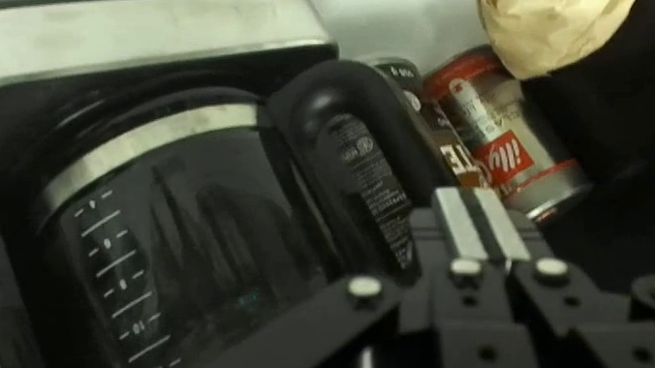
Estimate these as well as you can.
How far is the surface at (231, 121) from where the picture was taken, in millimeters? Roughly 315 mm.
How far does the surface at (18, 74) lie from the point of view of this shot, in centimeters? Depth: 27.8 cm.
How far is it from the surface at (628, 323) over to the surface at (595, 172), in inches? Straight line: 20.0 in.
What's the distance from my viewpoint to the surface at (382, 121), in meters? It's roughly 0.317 m from the lens.
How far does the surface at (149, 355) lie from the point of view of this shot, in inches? The surface at (149, 355) sits about 10.7 in away.
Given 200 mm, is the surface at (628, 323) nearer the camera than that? Yes
